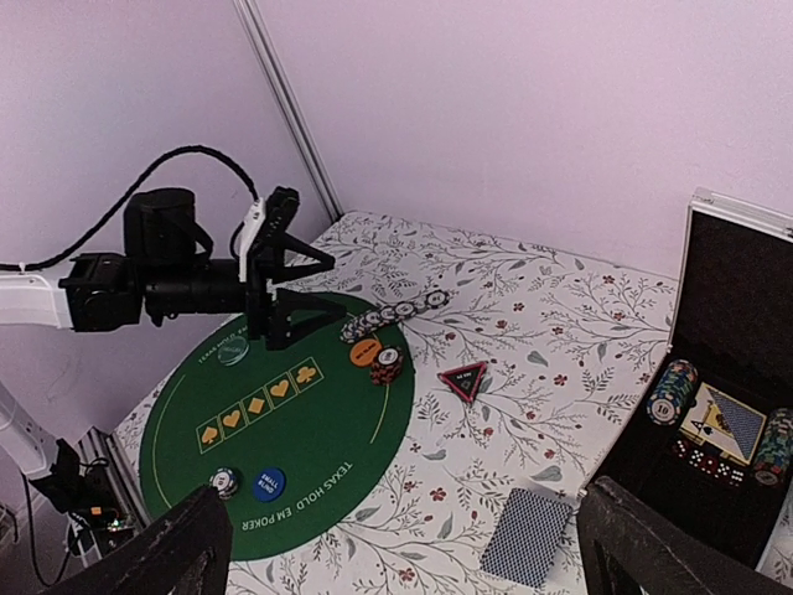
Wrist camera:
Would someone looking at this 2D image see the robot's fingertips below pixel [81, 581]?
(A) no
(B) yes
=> A
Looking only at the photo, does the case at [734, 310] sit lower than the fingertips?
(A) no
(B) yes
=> A
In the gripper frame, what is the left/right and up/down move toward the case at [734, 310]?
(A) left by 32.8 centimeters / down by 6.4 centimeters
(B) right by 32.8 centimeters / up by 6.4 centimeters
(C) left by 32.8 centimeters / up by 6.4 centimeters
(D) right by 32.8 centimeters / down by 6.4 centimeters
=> D
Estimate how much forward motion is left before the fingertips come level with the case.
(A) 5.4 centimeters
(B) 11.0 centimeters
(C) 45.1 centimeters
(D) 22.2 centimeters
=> D
